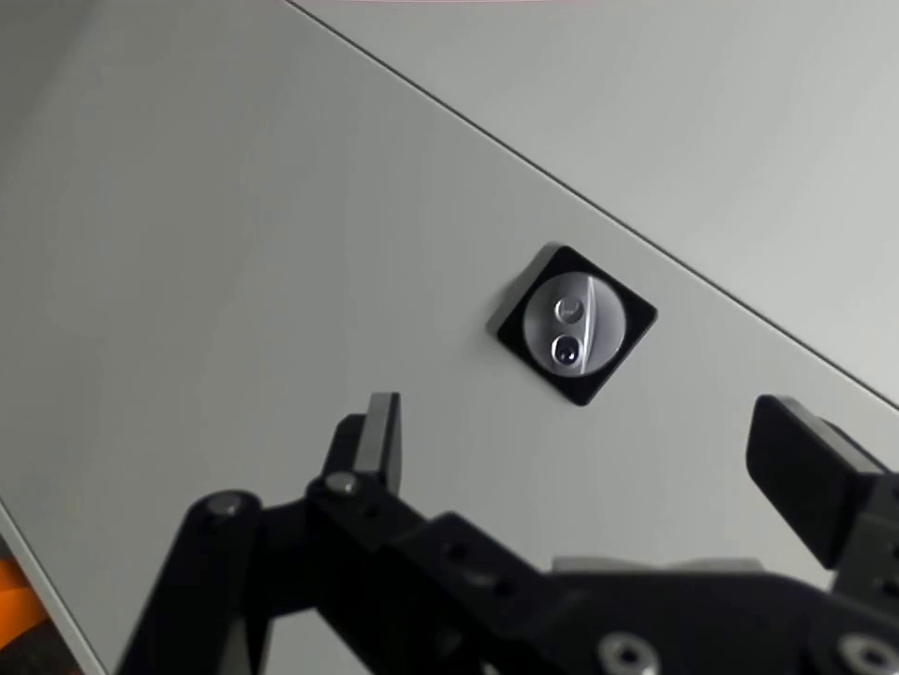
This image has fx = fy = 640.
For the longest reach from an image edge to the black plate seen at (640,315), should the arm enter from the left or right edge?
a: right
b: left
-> b
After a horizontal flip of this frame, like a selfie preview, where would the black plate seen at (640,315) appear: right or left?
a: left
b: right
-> a
